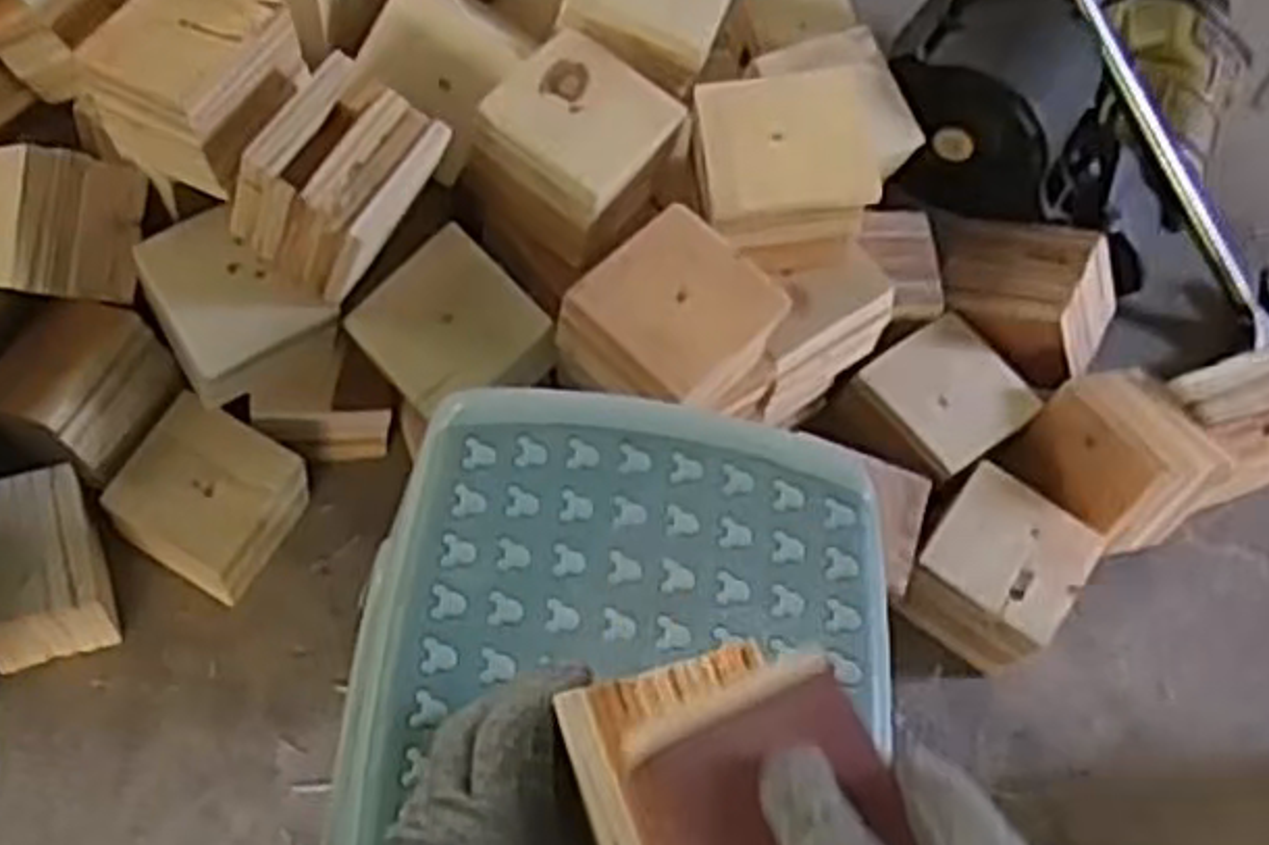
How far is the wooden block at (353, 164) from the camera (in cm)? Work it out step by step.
Opposite edges: (391, 88), (267, 267)
True span ≈ 12.8 cm
Span in the image = √((391 - 267)² + (267 - 88)²) = 218 px
Focal length ≈ 1300 px
Depth = focal length · true span / span in the image = 1300 · 12.8 / 218 = 76.3 cm
